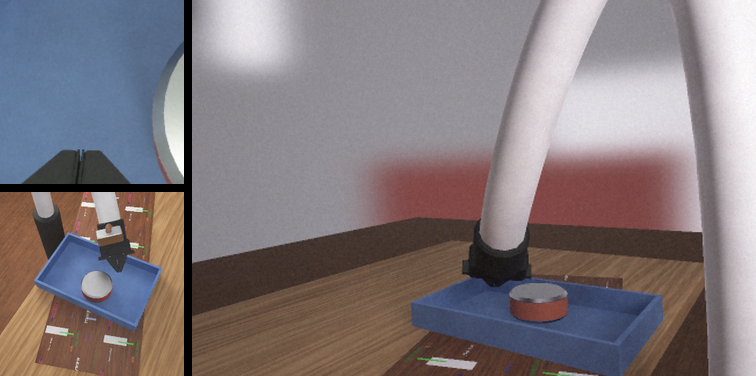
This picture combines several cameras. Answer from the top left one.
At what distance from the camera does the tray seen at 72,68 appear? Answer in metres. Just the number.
0.178
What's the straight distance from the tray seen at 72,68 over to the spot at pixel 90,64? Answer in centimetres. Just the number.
0.9
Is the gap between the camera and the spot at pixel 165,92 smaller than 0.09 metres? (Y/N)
N
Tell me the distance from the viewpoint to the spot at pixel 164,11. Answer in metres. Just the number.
0.180
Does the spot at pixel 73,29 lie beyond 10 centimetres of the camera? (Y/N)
Y
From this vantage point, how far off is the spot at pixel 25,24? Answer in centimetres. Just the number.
19.0
